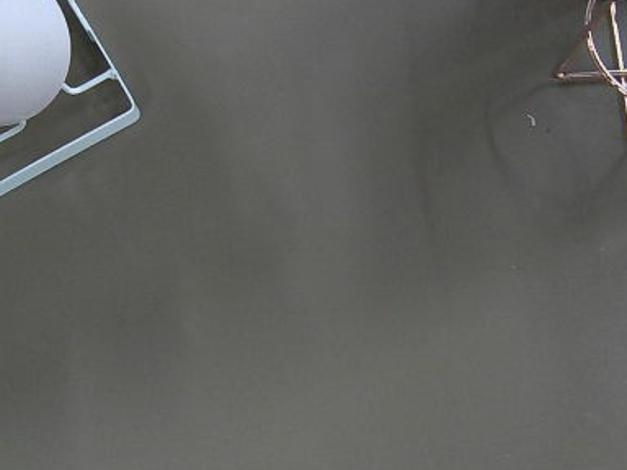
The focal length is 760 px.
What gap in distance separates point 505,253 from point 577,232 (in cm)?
4.4

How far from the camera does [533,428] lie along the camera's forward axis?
0.409 m

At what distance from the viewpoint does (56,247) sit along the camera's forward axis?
1.392 ft

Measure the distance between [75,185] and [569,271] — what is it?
282 mm

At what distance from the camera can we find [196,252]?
1.394 ft

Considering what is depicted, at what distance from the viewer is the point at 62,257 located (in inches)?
16.67

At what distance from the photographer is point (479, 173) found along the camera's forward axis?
1.429ft

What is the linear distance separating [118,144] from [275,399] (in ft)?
0.554

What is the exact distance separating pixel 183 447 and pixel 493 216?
0.214 meters

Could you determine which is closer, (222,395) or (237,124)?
(222,395)

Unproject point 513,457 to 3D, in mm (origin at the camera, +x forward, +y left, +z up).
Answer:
(406, -108, -121)

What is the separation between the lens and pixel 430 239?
0.428 metres

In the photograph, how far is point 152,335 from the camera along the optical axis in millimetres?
416

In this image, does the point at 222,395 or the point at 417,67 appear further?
the point at 417,67

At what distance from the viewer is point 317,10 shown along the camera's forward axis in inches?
17.81

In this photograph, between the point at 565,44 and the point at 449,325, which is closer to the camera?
the point at 449,325

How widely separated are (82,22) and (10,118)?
0.118 meters

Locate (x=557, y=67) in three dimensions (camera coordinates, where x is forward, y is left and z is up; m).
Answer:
(0.446, -0.143, 0.098)

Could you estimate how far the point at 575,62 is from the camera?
45.0 cm

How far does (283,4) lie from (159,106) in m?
0.095

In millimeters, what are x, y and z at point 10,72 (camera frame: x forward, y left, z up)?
(301, 118, 64)
